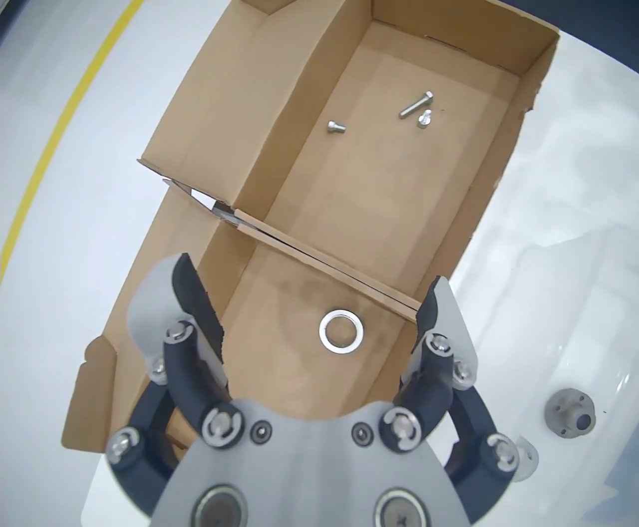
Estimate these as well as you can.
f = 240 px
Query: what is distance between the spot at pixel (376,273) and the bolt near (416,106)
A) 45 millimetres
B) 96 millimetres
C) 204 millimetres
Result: C
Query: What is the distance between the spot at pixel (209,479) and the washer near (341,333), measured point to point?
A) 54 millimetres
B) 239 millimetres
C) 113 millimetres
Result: B
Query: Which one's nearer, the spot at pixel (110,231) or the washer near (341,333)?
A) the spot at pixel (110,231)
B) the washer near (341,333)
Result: B
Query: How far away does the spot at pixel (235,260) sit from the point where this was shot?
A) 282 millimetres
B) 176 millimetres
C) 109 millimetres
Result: A
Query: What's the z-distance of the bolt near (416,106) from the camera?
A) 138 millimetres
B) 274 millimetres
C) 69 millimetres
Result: B
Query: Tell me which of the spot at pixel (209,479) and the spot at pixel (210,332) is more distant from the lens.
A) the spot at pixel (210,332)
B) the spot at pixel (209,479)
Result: A
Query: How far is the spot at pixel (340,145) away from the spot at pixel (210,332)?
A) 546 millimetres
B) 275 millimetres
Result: B
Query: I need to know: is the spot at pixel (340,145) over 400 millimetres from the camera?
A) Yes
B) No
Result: B
